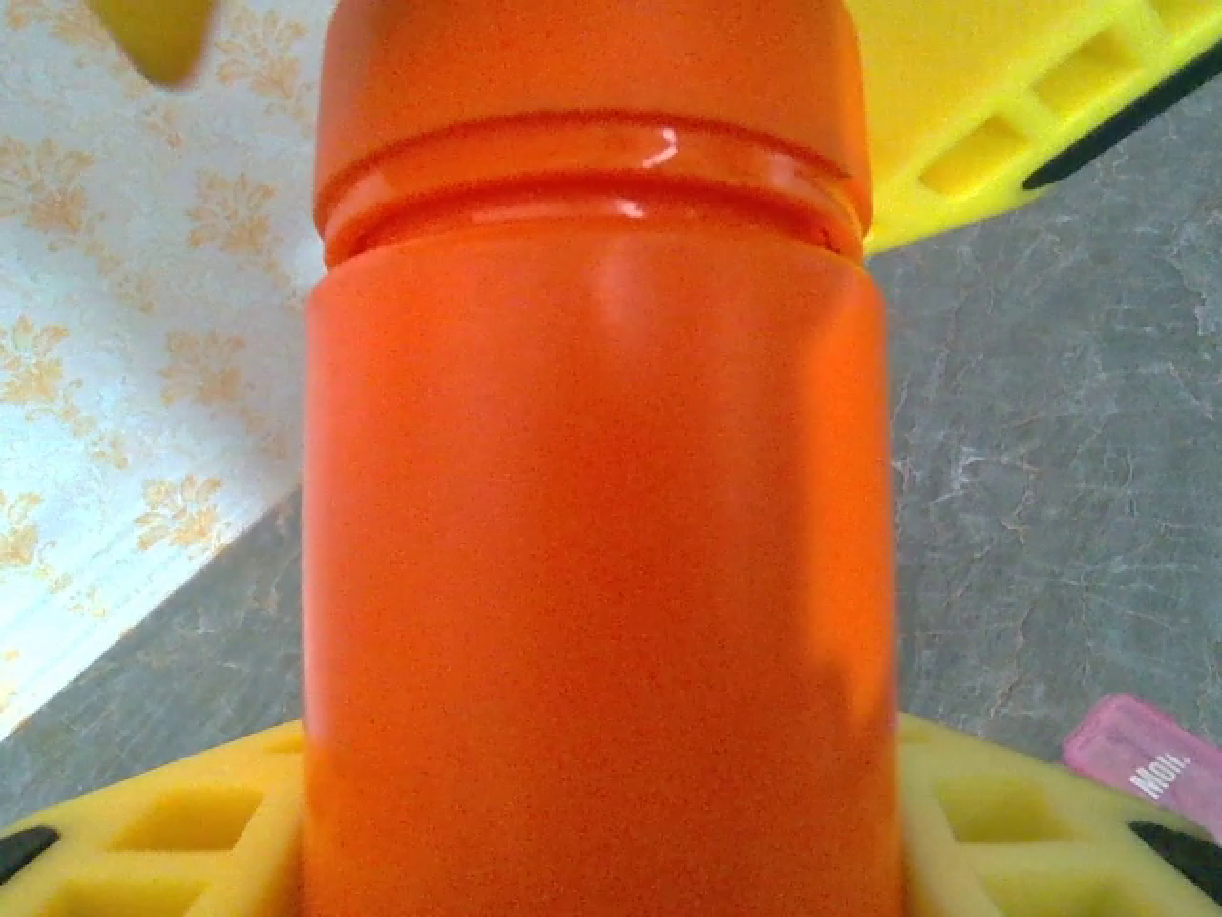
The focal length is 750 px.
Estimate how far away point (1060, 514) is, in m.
0.283
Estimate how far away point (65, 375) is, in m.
0.416
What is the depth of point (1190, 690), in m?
0.226
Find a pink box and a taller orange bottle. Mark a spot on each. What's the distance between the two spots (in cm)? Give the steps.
Pink box: pixel (1127, 746), depth ≈ 20.2 cm
Taller orange bottle: pixel (600, 682), depth ≈ 5.1 cm
Gap in the image plane ≈ 15.6 cm
Depth gap = 20.2 - 5.1 = 15.1 cm
Total distance = sqrt(gap in the image plane^2 + depth gap^2) = sqrt(15.6^2 + 15.1^2) = 21.7 cm
